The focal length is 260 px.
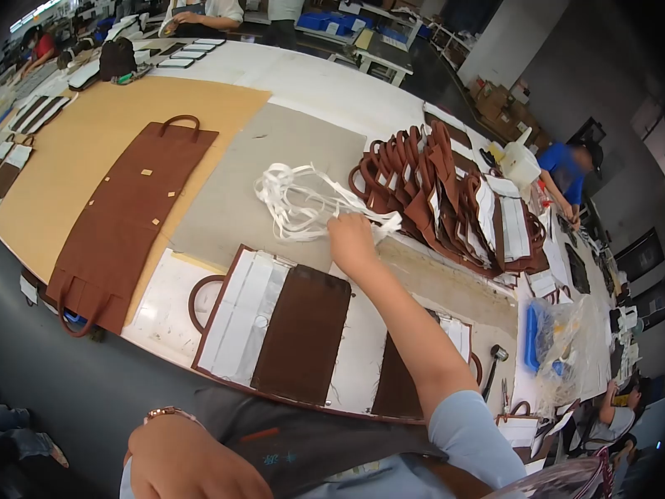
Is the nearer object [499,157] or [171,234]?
[171,234]

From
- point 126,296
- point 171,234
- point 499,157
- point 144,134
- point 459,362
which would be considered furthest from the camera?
point 499,157

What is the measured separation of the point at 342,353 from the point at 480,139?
1233 mm

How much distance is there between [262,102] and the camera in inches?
26.43

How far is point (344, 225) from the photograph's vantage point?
0.433 metres

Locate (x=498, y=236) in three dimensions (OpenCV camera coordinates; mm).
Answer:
(444, -36, 579)

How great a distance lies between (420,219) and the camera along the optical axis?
521 millimetres

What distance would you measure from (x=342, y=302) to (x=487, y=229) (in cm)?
40.0

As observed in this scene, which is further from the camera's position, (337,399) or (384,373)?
(384,373)

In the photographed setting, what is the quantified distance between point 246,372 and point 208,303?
13.2cm

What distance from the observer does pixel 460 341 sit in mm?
487

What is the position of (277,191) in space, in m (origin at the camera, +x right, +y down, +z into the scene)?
(-0.102, -0.109, 0.466)

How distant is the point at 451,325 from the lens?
1.640ft

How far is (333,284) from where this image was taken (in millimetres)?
467

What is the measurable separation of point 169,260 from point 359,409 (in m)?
0.426

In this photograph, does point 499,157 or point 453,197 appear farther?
point 499,157

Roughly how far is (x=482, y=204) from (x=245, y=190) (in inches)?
22.93

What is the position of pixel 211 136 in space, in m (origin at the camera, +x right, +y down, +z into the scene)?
(-0.305, -0.292, 0.555)

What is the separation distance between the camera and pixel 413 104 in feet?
3.099

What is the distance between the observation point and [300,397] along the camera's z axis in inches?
13.90

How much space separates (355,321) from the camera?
1.477ft

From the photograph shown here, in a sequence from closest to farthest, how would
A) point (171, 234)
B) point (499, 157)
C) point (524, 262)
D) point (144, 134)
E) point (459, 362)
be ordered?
point (459, 362)
point (171, 234)
point (144, 134)
point (524, 262)
point (499, 157)

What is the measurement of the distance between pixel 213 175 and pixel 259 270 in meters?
0.251
